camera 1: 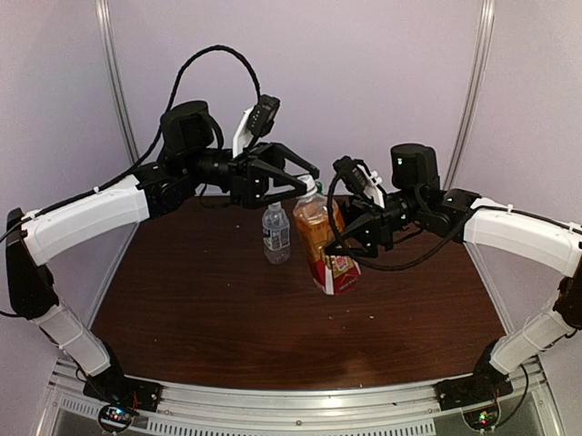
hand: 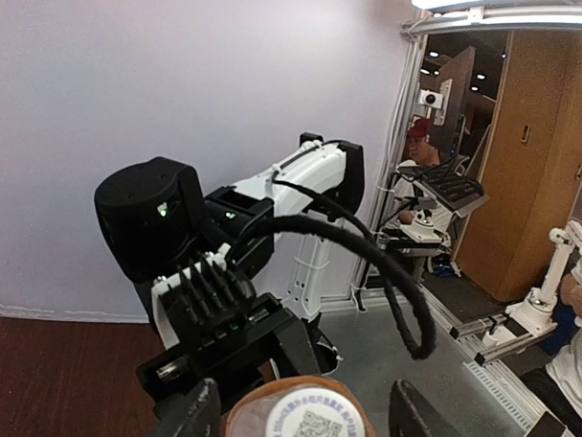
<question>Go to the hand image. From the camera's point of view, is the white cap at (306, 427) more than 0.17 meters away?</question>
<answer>no</answer>
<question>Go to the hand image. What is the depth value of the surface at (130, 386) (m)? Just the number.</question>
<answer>0.493</answer>
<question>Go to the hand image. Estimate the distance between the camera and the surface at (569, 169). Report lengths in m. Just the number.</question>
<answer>1.919</answer>
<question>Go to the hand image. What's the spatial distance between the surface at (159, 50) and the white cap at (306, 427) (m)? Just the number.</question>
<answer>0.642</answer>
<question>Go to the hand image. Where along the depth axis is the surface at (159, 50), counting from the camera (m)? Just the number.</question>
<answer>0.526</answer>
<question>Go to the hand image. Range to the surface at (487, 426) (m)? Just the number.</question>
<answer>0.479</answer>
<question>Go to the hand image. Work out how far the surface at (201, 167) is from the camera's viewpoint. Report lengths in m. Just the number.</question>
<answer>0.637</answer>
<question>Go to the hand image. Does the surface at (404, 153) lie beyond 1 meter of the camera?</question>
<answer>no</answer>
